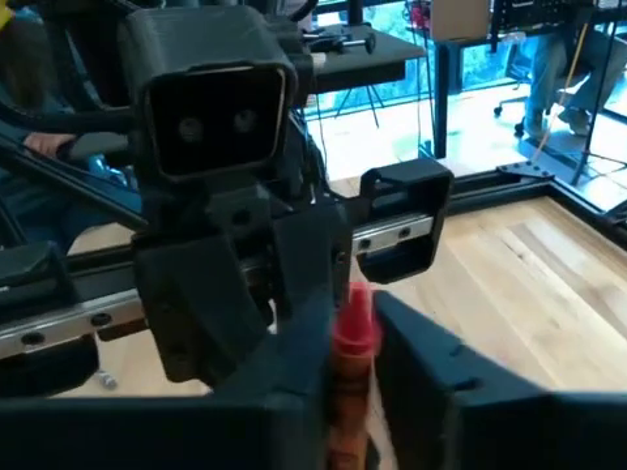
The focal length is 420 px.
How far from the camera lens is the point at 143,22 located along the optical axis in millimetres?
128

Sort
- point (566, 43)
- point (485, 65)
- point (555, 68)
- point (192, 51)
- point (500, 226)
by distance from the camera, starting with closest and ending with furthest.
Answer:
point (192, 51)
point (500, 226)
point (566, 43)
point (555, 68)
point (485, 65)

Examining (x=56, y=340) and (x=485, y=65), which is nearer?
(x=56, y=340)

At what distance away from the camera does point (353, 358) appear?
0.261 ft

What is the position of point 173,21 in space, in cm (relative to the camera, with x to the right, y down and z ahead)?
(-4.3, -6.6, 13.0)

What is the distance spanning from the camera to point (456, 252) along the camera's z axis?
0.531 m

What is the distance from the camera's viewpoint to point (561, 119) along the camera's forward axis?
9.022ft

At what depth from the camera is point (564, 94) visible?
8.679 feet

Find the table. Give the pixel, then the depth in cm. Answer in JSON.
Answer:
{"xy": [583, 294], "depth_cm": 44.2}

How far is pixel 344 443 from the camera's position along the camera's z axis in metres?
0.090

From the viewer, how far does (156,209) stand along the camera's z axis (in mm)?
153

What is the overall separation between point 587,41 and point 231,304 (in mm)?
2858

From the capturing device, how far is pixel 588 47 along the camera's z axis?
2.311 metres

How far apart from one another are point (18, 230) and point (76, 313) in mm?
472

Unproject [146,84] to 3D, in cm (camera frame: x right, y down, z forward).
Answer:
(-4.6, -4.2, 11.8)

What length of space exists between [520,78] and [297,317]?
3292mm

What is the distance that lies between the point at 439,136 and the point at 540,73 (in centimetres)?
67.6

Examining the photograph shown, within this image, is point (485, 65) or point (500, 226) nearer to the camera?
point (500, 226)
